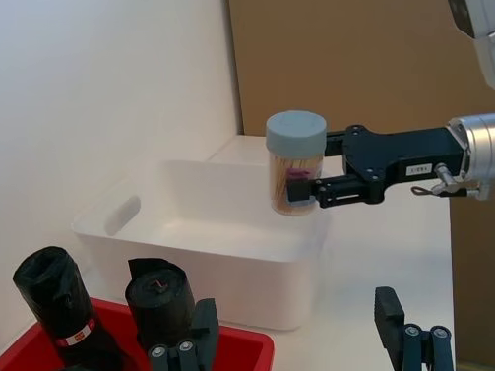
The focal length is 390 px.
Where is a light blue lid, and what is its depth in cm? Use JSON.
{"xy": [294, 132], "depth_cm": 30.8}
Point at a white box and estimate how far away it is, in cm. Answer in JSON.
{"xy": [205, 217], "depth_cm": 62.3}
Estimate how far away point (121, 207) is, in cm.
54.4
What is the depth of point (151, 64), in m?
0.649
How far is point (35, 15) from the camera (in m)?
0.449
